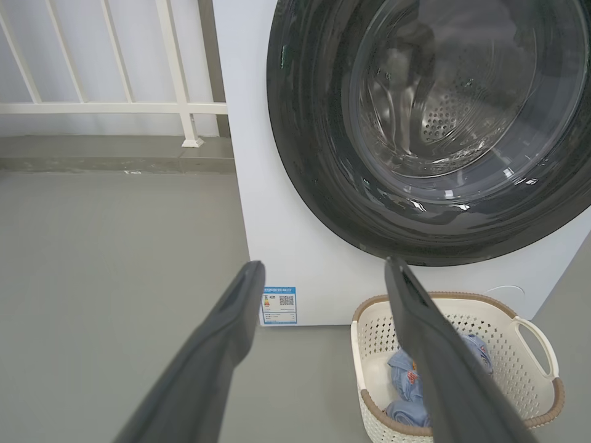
Operator: What depth would a depth sensor at the camera report for point (258, 410), in mm?
Robot: 494 mm
Operator: Compute the depth difference, point (11, 53) minus point (364, 245). (in mm)
Robot: 607 mm
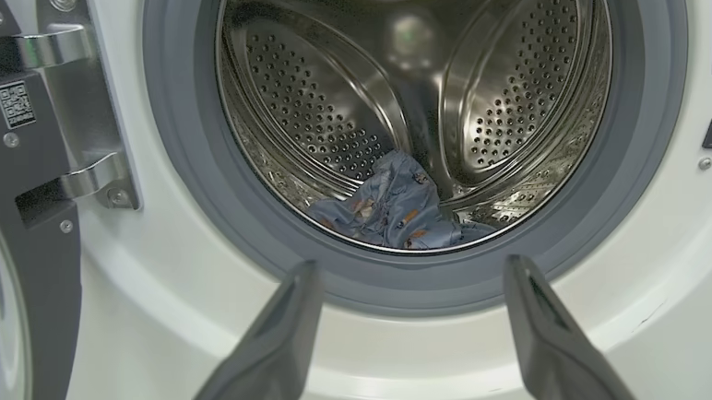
Operator: What depth would a depth sensor at the camera report for point (212, 58), in mm?
Robot: 280 mm
Operator: Compute the depth difference, point (447, 122) minus point (64, 123). (in mm)
Robot: 336 mm
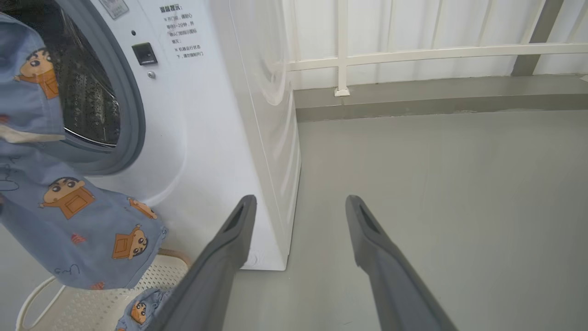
Operator: What depth would a depth sensor at the camera report for point (76, 125), in mm?
Robot: 506 mm
Operator: Compute the depth difference, point (430, 21) minus point (499, 185). (in mm)
Robot: 263 mm
